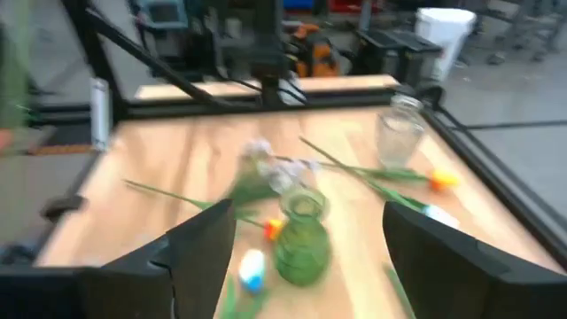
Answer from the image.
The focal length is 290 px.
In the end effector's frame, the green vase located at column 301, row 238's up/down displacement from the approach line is 13.9 centimeters down.
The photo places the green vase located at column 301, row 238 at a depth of 32.0 centimeters.
